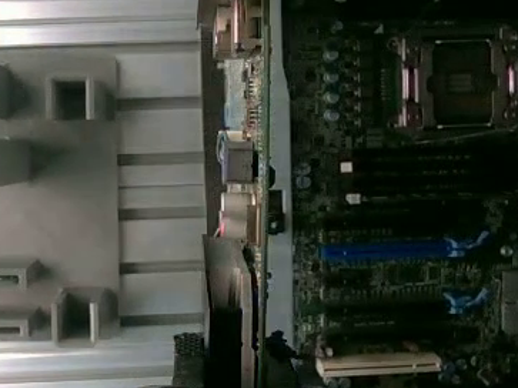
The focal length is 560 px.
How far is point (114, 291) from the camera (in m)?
0.411
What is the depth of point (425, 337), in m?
0.404
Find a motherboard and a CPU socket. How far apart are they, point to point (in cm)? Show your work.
Motherboard: pixel (478, 134), depth ≈ 39.2 cm
CPU socket: pixel (458, 70), depth ≈ 38.8 cm
Difference across the image ≈ 4.7 cm
Depth difference = 39.2 − 38.8 = 0.4 cm
Total distance = √(difference across the image² + depth difference²) = √(4.7² + 0.4²) = 4.7 cm
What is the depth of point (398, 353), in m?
0.401
